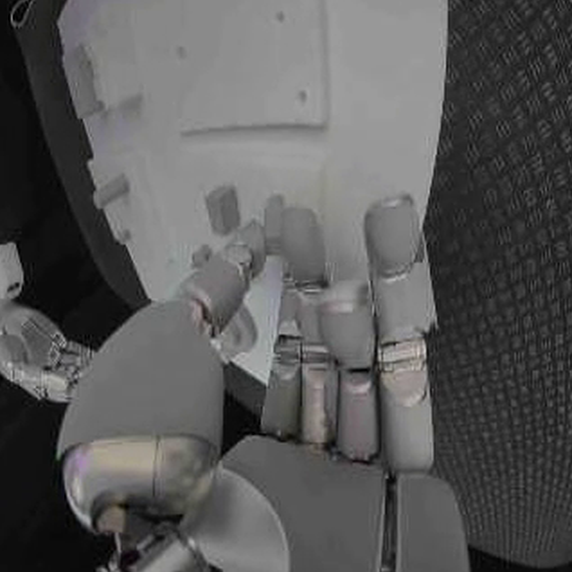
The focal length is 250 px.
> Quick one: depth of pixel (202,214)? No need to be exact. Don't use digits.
Nineteen centimetres.
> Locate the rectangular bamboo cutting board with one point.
Rectangular bamboo cutting board not found.
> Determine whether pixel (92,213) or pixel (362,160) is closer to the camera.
Pixel (362,160).
